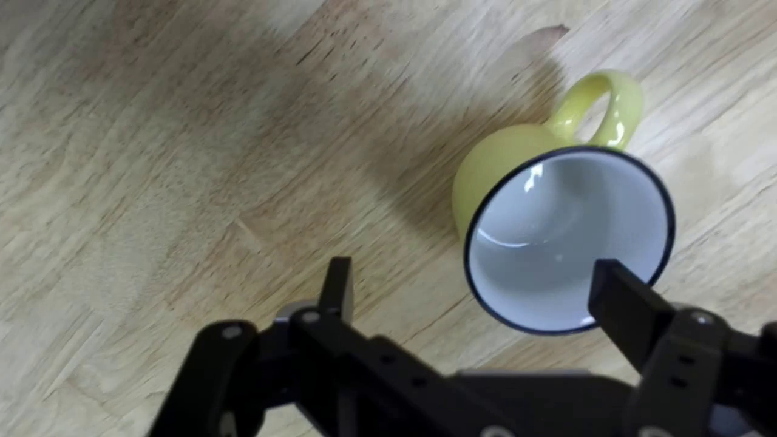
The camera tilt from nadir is 22 deg.
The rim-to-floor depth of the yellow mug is 8.4 centimetres.
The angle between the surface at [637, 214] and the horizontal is 84 deg.
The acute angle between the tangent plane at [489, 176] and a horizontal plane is 87 deg.
